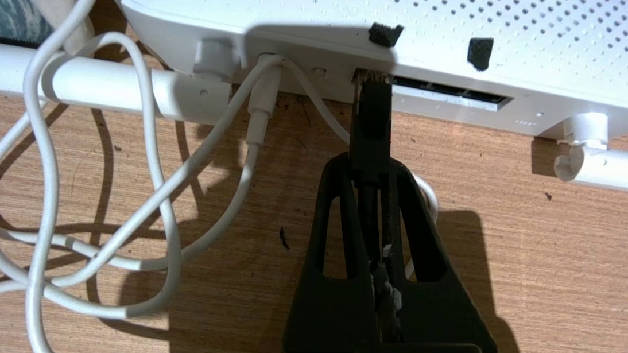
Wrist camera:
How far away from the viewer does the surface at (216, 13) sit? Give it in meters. 0.117m.
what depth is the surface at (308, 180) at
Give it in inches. 5.6in.
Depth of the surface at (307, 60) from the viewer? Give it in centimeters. 12.6cm.
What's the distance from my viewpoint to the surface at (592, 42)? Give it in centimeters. 12.1cm.
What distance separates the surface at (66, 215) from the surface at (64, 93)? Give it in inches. 1.6in.
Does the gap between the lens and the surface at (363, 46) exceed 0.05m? Yep.
